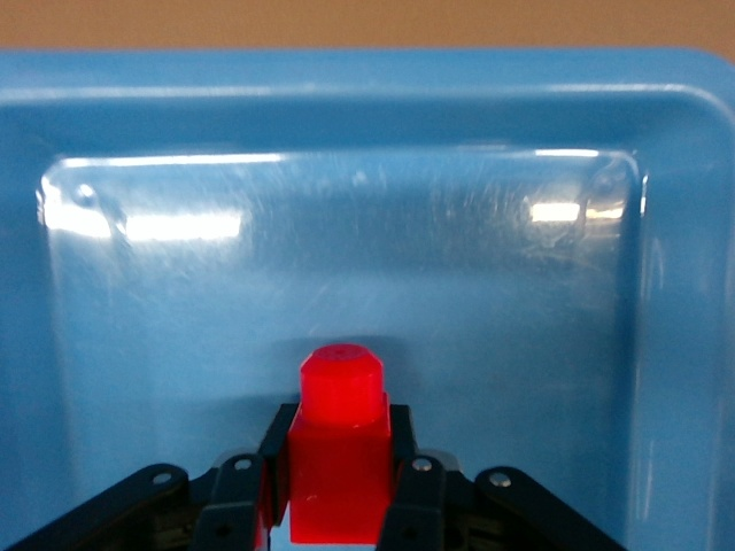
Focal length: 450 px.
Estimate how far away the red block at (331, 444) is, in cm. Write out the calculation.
Real span: about 3.1 cm
Endpoints: (287, 444), (391, 444)
Span in pixels = 391 - 287 = 104 px
Depth = focal length * real span / span in pixels = 450 * 3.1 / 104 = 13.4 cm
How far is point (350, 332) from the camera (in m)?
0.165
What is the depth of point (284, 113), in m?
0.132
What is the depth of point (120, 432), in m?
0.163
